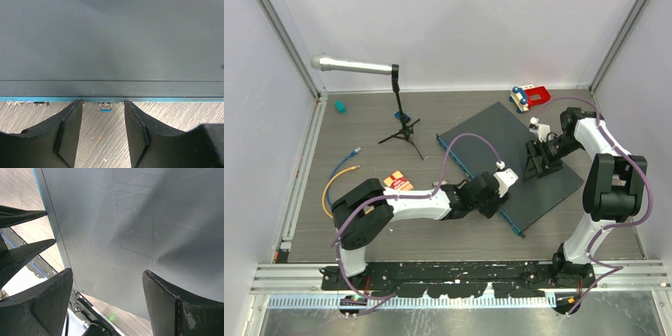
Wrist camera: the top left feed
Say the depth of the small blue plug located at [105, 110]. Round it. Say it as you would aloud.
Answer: Seven inches
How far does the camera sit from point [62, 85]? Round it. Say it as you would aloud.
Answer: Six inches
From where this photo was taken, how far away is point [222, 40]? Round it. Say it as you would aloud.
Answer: Six inches
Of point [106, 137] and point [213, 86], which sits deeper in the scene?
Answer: Point [106, 137]
